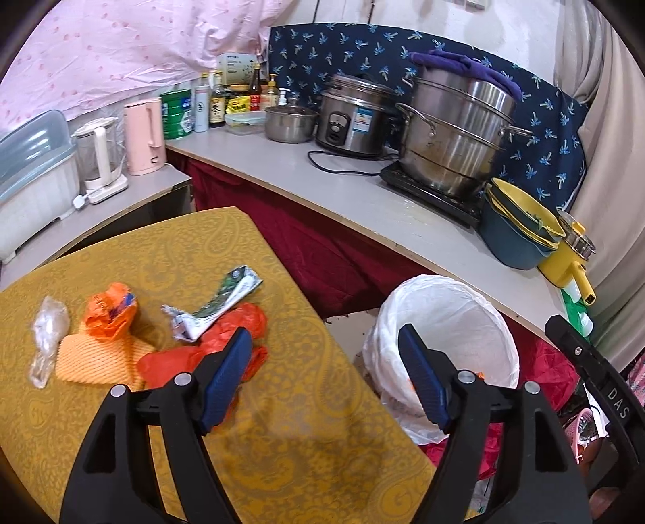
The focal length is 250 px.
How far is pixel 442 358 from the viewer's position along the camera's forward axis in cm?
8.5

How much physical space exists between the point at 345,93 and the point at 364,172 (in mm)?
268

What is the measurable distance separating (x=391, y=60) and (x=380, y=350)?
3.127ft

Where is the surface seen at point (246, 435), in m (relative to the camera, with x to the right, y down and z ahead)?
(-0.077, 0.175, 0.195)

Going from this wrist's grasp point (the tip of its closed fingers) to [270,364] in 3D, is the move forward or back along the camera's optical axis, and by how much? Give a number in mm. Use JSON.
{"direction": "forward", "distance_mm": 133}

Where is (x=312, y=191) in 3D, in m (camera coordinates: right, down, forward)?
(-0.024, -0.150, 0.518)

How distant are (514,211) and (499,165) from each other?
48.5 centimetres

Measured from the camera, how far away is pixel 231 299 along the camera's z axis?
25.7 cm

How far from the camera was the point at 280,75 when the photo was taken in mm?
958

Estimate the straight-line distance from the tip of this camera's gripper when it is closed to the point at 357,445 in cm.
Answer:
17.8

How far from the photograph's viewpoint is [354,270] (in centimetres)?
67.1

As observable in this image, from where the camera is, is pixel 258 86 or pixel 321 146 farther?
pixel 258 86

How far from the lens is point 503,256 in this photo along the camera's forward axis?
1.500 ft

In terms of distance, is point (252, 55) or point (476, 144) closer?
point (476, 144)

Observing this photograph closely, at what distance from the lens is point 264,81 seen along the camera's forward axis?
877 millimetres

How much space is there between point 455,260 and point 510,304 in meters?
0.144

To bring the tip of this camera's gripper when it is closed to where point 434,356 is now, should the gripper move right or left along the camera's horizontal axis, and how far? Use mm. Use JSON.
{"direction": "right", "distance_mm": 44}

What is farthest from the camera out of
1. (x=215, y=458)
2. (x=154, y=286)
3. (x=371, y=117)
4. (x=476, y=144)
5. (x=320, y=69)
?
(x=320, y=69)

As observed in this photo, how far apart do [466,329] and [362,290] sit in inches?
13.46

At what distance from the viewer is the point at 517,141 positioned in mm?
604

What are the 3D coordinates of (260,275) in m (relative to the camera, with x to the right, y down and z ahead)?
(-0.094, 0.020, 0.362)

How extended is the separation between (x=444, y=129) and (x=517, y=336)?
0.505 meters

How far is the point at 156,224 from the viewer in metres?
0.401

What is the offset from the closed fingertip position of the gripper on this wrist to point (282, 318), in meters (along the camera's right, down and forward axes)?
(-0.053, 0.039, 0.184)

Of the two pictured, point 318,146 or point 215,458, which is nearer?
point 215,458

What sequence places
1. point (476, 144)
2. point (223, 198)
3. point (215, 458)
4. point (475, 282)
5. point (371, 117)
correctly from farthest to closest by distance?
point (223, 198) → point (371, 117) → point (476, 144) → point (475, 282) → point (215, 458)

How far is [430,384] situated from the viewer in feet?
0.250
